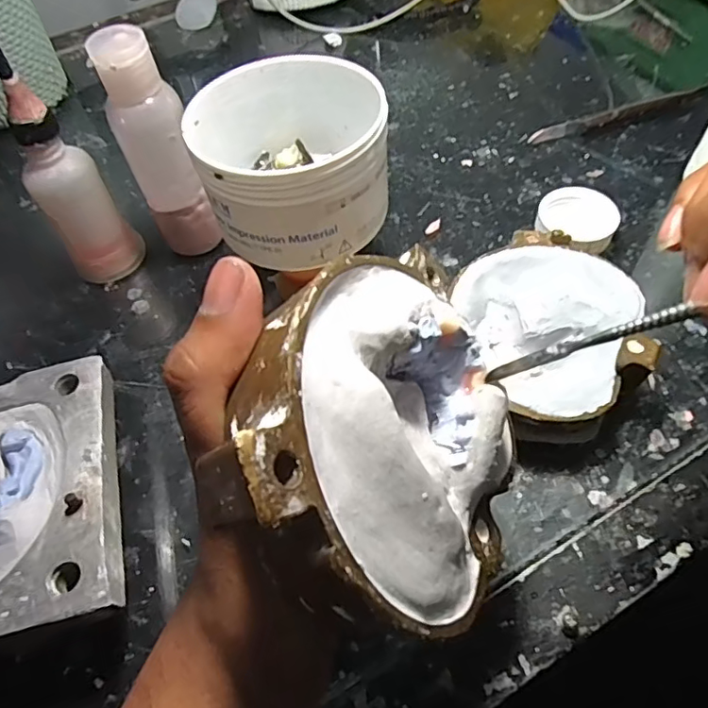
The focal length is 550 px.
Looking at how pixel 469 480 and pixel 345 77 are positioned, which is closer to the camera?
pixel 469 480

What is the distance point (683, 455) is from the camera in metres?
0.262

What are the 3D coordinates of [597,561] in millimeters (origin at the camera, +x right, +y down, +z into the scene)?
(104, 89, 237)

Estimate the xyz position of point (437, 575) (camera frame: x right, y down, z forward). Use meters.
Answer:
(0.019, 0.052, 0.129)

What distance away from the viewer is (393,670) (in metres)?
0.219

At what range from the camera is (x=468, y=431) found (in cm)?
16.1

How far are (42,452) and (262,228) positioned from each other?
13.7cm

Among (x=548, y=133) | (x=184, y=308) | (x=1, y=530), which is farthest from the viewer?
(x=548, y=133)

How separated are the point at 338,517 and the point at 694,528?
20.4cm

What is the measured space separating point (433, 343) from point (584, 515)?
139 millimetres

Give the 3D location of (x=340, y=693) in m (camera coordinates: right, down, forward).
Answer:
(-0.005, 0.132, 0.215)

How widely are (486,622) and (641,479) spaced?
0.098m

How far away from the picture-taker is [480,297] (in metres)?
0.281

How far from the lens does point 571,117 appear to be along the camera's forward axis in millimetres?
398

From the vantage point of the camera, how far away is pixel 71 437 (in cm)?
23.8

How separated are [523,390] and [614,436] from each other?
53 millimetres

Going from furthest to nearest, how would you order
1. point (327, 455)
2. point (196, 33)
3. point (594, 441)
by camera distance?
point (196, 33), point (594, 441), point (327, 455)

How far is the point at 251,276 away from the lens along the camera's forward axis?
0.460 ft

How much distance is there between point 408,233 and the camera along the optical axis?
1.146 ft

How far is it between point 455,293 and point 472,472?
14.0 cm

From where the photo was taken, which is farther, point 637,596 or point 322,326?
point 637,596

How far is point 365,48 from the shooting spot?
474mm
